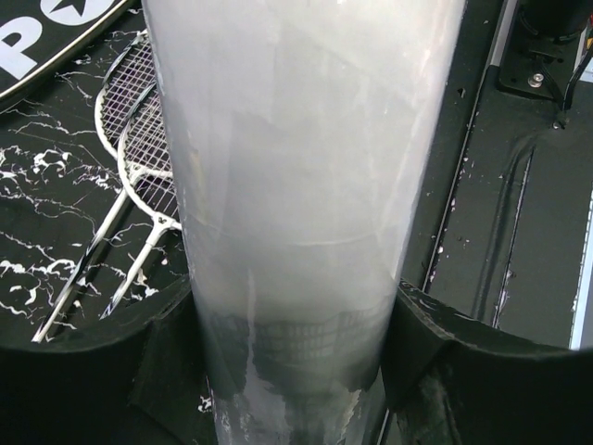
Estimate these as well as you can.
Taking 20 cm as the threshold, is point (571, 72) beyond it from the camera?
yes
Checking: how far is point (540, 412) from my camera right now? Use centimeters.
5.3 cm
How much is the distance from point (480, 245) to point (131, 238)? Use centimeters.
33.5 cm
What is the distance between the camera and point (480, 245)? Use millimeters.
331 mm
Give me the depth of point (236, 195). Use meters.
0.068 m
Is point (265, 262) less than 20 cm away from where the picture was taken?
yes
